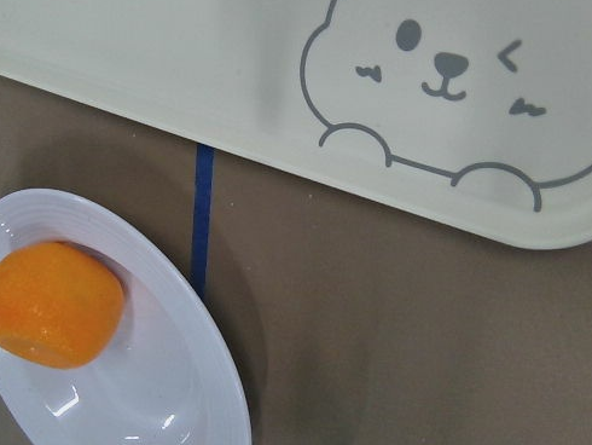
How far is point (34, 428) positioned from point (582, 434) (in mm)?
334

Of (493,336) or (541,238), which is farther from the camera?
(493,336)

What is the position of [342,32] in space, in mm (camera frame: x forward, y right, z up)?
(216, 18, 73)

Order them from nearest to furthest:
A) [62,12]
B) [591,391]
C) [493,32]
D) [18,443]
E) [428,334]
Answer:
[493,32]
[591,391]
[428,334]
[62,12]
[18,443]

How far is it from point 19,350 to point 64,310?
0.042m

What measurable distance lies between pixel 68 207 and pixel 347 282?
14.6 cm

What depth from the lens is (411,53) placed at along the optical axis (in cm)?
20.7

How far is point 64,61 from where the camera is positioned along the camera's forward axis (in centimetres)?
28.9

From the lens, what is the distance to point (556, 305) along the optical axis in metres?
0.215

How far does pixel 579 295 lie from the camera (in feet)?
0.690

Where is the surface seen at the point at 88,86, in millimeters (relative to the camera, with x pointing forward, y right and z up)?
(281, -106, 70)

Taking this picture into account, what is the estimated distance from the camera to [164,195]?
0.290m

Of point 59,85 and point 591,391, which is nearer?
point 591,391

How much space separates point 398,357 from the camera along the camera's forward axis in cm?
25.6

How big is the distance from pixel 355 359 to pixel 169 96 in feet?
0.505

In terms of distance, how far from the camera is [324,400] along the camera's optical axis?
0.285 m

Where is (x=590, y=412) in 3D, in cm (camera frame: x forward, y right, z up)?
(22.3, 11.4, -7.4)

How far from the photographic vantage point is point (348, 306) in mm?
259

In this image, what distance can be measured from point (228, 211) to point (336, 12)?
0.106 m

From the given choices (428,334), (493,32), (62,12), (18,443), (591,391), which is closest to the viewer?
(493,32)

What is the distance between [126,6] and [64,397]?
0.256 meters

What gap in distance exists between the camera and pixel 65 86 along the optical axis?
28.5 cm
